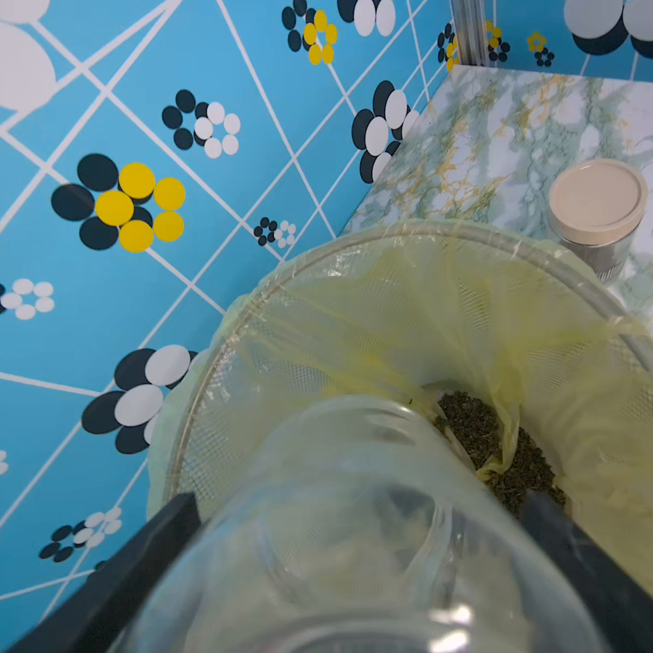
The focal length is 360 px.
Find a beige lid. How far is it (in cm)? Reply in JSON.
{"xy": [598, 193], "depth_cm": 34.1}
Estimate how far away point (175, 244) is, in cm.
42.9
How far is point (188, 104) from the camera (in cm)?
38.0
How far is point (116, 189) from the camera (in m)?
0.361
